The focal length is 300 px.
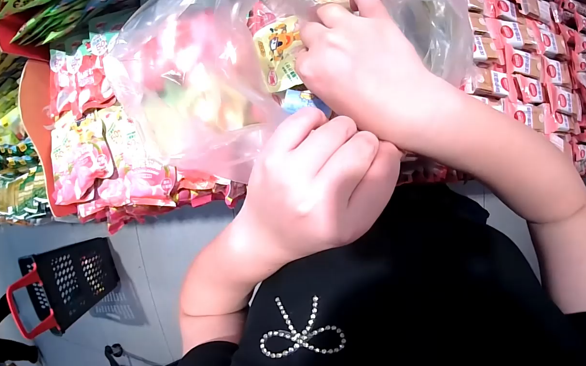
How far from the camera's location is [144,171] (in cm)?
30.3

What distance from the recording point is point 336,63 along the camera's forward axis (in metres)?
0.160

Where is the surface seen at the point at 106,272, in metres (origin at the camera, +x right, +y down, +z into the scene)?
(-1.131, 0.500, 1.462)

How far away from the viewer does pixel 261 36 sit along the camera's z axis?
0.270 metres

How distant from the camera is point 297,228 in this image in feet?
0.492

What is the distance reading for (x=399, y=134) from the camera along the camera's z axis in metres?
0.164

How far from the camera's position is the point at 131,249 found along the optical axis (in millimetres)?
1555

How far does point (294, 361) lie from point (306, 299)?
49 millimetres

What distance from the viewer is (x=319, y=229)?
0.143m

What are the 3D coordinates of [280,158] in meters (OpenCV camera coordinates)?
(-0.006, -0.013, 0.155)

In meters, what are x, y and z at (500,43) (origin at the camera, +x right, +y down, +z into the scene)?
(0.226, -0.165, 0.246)

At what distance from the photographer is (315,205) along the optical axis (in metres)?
0.141

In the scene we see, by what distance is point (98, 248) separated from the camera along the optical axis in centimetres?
147.5
